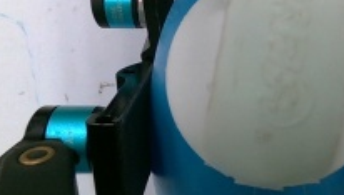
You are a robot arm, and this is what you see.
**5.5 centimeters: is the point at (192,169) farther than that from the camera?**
Yes

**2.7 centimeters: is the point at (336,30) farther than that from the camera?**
Yes

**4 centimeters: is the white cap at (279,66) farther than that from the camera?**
Yes

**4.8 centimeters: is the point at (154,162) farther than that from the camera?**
Yes

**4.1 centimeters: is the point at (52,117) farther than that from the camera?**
Yes

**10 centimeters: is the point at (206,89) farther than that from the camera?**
No

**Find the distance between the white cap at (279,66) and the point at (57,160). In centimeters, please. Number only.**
4.5

